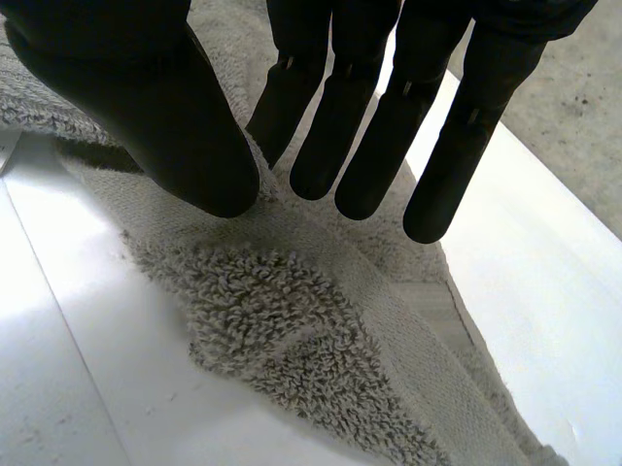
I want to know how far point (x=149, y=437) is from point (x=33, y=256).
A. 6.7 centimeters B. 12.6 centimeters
A.

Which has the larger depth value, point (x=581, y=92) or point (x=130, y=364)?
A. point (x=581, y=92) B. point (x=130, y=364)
A.

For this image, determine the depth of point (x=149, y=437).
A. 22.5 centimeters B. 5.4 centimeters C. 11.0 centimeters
C.

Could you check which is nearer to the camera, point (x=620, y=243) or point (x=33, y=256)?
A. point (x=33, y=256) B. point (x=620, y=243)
A.

